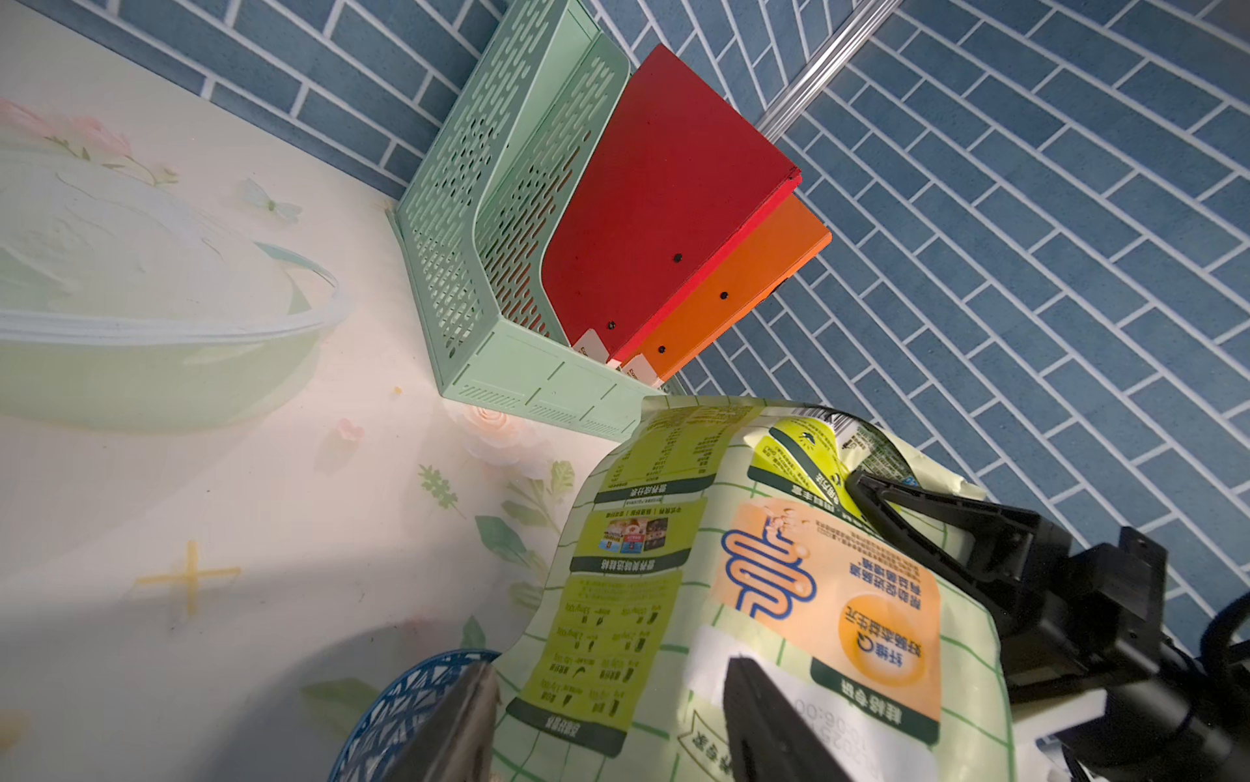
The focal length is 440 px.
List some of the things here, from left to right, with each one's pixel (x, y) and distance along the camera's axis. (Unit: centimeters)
blue plastic basket: [381, 734]; 16.3 cm
translucent green plastic container: [476, 223]; 54.4 cm
red binder: [676, 179]; 42.4 cm
orange binder: [791, 236]; 47.4 cm

